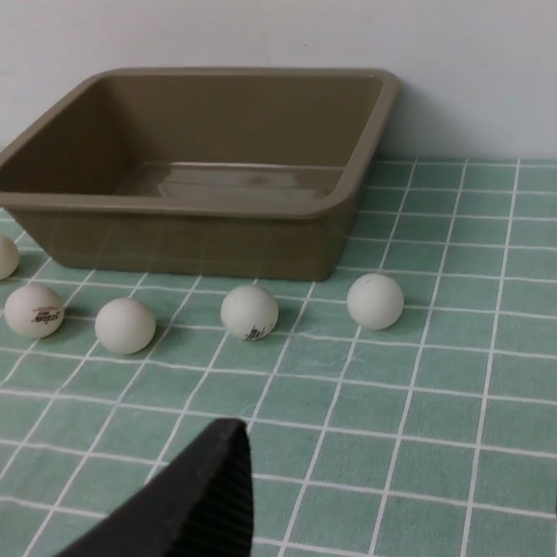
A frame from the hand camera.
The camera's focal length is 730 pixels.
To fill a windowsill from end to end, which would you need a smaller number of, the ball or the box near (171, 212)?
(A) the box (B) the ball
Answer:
A
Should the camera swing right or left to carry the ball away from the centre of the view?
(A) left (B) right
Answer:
A
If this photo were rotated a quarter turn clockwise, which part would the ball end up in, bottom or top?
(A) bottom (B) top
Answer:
A
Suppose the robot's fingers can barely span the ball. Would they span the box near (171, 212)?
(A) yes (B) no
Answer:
B
